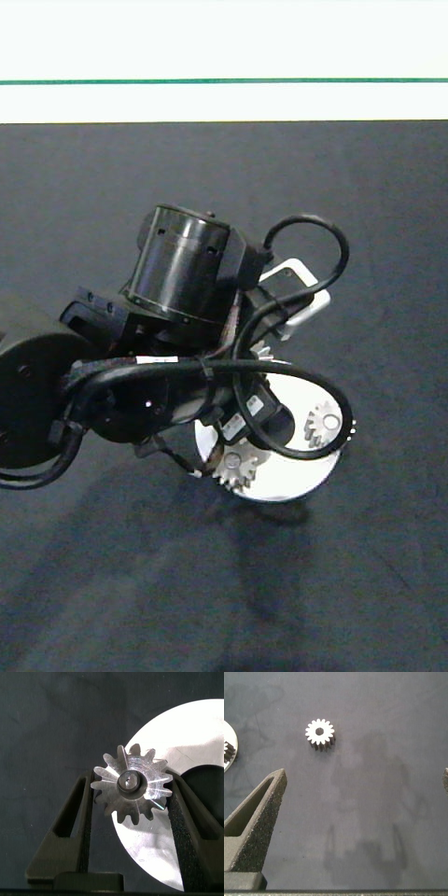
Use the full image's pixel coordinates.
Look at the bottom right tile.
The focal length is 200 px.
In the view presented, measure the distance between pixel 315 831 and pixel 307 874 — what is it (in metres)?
0.07

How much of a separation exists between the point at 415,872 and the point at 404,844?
1.78 inches

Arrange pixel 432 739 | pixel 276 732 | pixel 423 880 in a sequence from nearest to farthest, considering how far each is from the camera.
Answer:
pixel 423 880 < pixel 432 739 < pixel 276 732

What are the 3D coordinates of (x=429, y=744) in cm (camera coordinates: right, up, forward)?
(17.3, 7.3, 36.4)

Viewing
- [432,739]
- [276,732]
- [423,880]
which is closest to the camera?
[423,880]

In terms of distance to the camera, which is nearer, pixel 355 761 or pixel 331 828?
pixel 331 828

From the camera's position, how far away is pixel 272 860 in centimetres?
34.1

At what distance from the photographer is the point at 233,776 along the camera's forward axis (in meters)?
0.39

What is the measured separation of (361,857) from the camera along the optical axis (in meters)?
0.33

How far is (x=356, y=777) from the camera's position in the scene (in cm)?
36.3

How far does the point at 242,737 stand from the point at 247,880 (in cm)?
39.5

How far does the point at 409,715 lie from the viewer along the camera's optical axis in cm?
38.3

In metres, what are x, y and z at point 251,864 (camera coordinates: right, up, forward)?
(-0.033, -0.032, 0.080)

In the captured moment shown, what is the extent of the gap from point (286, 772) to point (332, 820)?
124 millimetres

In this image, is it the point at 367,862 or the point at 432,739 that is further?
the point at 432,739

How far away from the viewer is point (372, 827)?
0.34 meters

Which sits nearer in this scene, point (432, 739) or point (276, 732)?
point (432, 739)

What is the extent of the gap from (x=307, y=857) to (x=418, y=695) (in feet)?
1.21

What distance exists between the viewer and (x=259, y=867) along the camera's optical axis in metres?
0.09

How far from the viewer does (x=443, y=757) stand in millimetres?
356

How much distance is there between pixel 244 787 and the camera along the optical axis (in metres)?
0.38

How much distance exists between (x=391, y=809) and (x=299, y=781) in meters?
0.17

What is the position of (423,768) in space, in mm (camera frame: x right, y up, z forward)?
(157, 27, 354)
